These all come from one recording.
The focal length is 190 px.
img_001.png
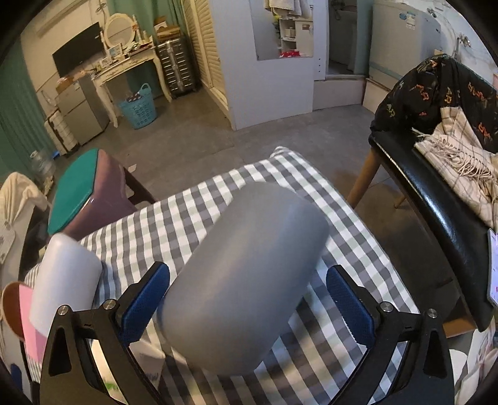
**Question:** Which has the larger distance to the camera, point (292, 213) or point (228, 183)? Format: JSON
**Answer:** {"answer": "point (228, 183)"}

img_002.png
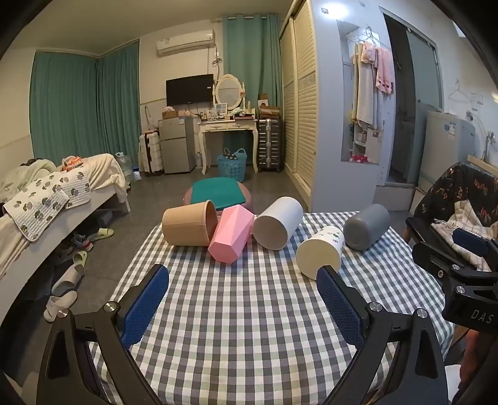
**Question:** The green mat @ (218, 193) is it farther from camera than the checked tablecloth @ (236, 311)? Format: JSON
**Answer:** {"answer": true}

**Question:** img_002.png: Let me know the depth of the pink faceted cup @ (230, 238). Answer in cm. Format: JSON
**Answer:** {"answer_cm": 30.1}

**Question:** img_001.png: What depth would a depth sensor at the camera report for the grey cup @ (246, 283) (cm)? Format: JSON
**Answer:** {"answer_cm": 8.0}

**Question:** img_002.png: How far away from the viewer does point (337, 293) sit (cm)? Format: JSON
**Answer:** {"answer_cm": 7.9}

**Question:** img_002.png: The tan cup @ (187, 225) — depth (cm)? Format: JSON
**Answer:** {"answer_cm": 31.6}

